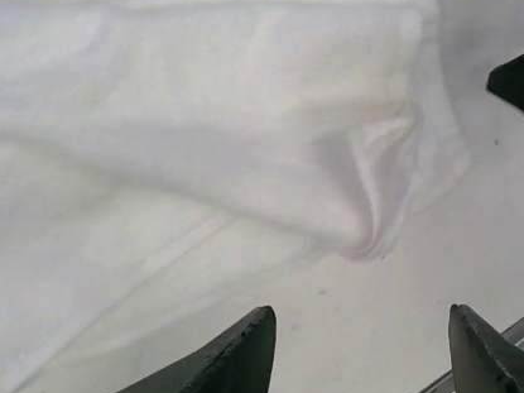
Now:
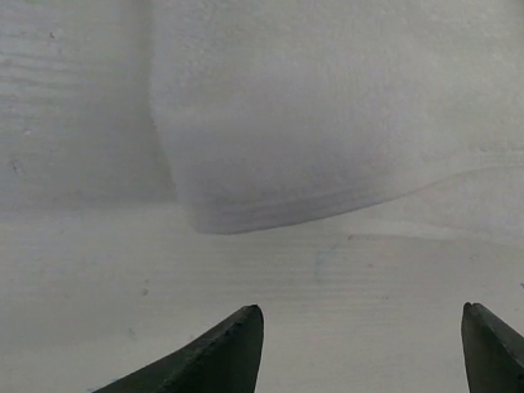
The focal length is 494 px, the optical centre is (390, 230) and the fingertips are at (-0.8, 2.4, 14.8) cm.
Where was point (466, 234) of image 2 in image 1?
[227, 291]
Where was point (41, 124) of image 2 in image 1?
out of view
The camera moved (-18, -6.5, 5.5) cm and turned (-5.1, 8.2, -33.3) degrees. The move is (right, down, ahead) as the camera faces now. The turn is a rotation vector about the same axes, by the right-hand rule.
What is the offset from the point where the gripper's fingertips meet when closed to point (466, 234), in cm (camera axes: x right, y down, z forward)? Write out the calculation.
Same point in image 1: (227, 291)
Lens distortion: small
Corrected for the turn = (227, 291) rotated by (5.1, -8.2, 33.3) degrees = (153, 125)
Shift in x = 153 - 466 = -313 px
Pixels from centre = 153 - 390 = -237 px
Depth = (focal length * move right - pixels from centre * move ahead) / shift = (494 * (-18) - (-237) * 5.5) / (-313) = (-8892 - (-1303.5)) / (-313) = -7588.5 / (-313) = 24.2 cm
Right of the camera = (x - centre x) * depth / focal length = (466 - 390) * 24.2 / 494 = 3.7 cm
Down from the camera = (y - centre y) * depth / focal length = (234 - 230) * 24.2 / 494 = 0.2 cm
Offset = (right, down, depth) - fingertips = (3.7, 0.2, 24.2) - (-0.8, 2.4, 14.8) = (4.5, -2.2, 9.4) cm
Between the fingers? no
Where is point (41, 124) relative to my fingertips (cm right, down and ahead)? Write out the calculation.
Same point in image 1: out of view, so can't triangulate
Depth by eye ~ 14.9 cm
Right of the camera ~ -10.7 cm
Down from the camera ~ -3.2 cm
Offset = (right, down, depth) - fingertips = (-10.7, -3.2, 14.9) - (-0.8, 2.4, 14.8) = (-9.9, -5.6, 0.1) cm
Between the fingers? no
